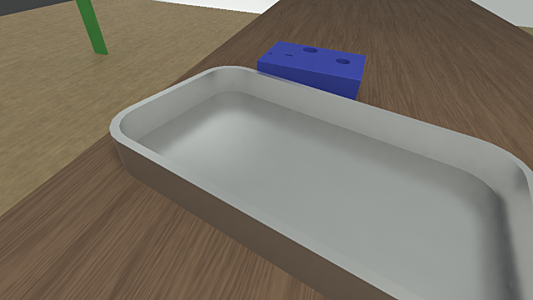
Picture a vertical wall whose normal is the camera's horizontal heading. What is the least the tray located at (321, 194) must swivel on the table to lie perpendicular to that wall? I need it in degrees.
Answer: 61
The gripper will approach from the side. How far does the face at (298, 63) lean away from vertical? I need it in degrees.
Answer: 89
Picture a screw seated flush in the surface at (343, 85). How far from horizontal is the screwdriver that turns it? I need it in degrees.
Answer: 0
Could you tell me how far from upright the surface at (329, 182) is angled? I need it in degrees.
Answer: 90
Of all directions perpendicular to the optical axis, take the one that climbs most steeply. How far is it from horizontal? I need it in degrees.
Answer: 50
